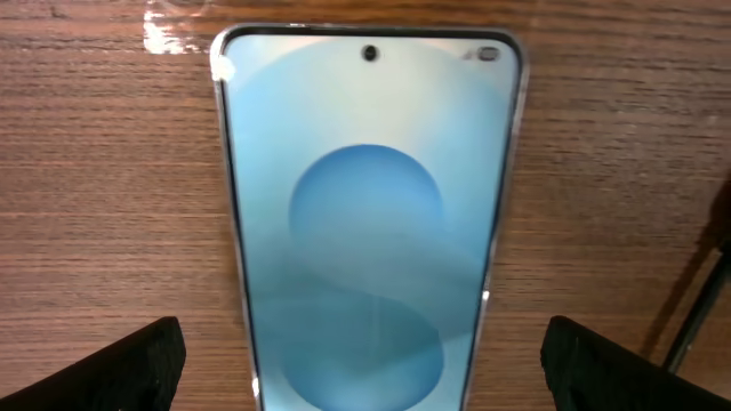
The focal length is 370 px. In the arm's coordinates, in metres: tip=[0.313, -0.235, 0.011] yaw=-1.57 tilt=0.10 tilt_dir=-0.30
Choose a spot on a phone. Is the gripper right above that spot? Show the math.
Phone: pixel (369, 113)
Going straight down, the gripper lands at: (361, 296)
Offset right in the image ≈ 0.001 m
Offset up in the image ≈ 0.055 m
Image right, in the arm's axes = (cos(yaw), sin(yaw)) = (cos(-1.57), sin(-1.57)) = (0.001, -1.000)
Image up, in the arm's axes = (-sin(yaw), cos(yaw)) = (1.000, 0.001)
Move = offset right × image right + offset up × image up = 0.001 × (0.001, -1.000) + 0.055 × (1.000, 0.001) = (0.055, -0.001) m
Goal = tip + move = (0.313, -0.235) + (0.055, -0.001) = (0.368, -0.236) m
Distance to move = √(0.055² + (-0.001)²) = 0.055 m
Lined up (within 0.02 m)? 0.055 ≥ 0.02, so no
